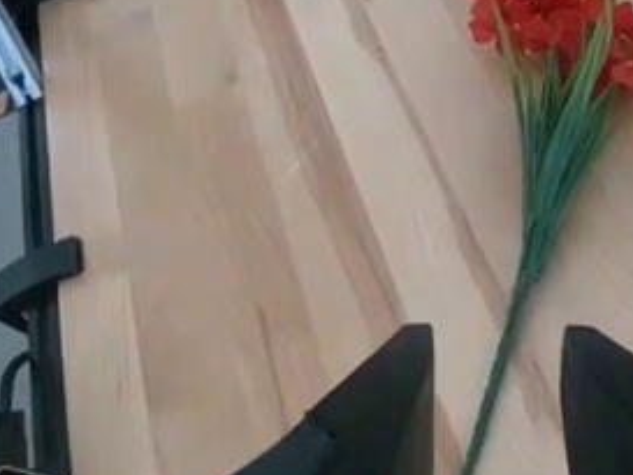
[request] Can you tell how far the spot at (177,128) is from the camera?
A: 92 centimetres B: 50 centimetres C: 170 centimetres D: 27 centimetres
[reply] B
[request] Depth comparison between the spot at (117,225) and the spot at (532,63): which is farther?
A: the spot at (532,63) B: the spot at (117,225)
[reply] B
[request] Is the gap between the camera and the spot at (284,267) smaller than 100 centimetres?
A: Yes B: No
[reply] A
